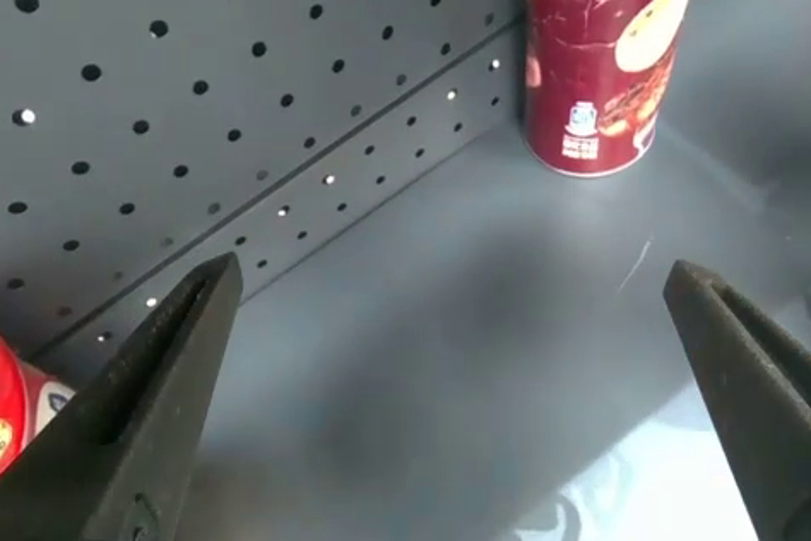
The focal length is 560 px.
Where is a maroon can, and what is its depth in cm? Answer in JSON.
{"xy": [601, 47], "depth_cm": 20.9}
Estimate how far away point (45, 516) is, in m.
0.066
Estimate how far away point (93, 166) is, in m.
0.190
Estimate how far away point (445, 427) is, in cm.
24.4
